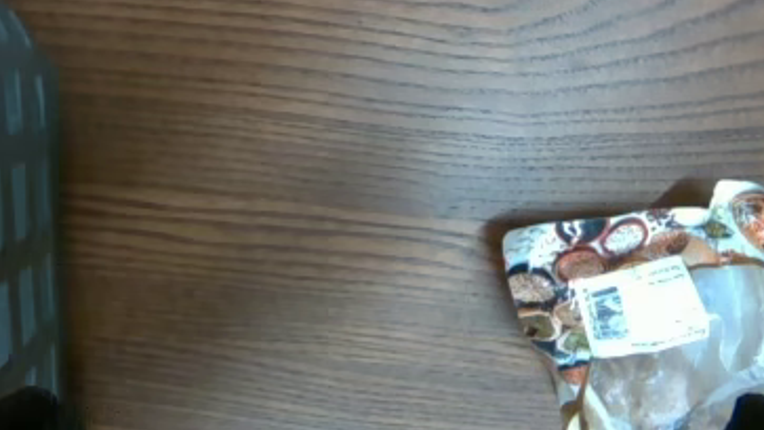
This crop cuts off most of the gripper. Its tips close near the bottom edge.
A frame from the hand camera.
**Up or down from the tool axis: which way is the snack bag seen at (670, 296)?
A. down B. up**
A

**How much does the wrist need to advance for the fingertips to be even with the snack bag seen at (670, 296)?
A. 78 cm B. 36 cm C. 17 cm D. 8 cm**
C

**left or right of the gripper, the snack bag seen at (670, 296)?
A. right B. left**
A

